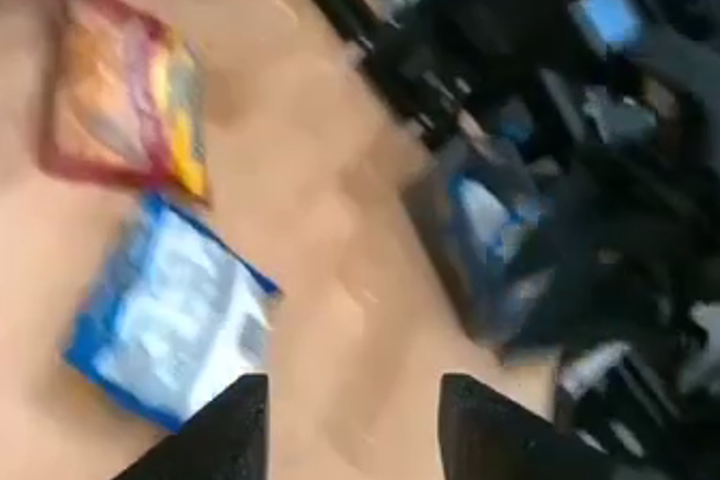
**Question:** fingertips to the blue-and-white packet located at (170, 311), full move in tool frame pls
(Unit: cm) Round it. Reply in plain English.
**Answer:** The fingertips will meet the blue-and-white packet located at (170, 311) after a gripper-frame move of 7 cm to the left, 9 cm down and 25 cm forward.

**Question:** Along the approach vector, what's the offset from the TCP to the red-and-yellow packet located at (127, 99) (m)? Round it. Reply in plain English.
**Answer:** The axial distance from the jaws to the red-and-yellow packet located at (127, 99) is 0.35 m.

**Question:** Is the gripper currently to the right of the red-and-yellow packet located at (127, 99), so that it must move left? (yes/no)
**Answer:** yes

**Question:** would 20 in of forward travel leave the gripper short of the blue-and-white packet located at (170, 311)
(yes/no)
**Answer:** no

